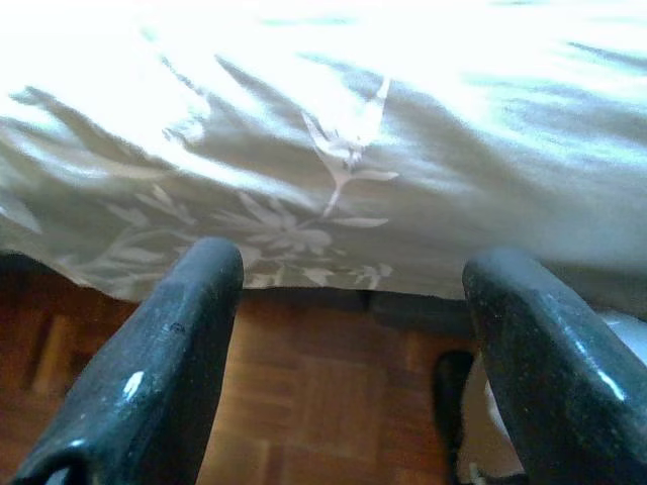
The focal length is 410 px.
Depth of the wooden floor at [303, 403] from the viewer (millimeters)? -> 602 millimeters
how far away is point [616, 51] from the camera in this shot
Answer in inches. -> 7.3 inches
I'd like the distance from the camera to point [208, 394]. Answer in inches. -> 2.9 inches
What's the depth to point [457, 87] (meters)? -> 0.197 meters
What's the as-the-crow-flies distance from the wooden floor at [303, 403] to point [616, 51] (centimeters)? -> 55.6 centimeters
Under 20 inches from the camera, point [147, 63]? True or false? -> True
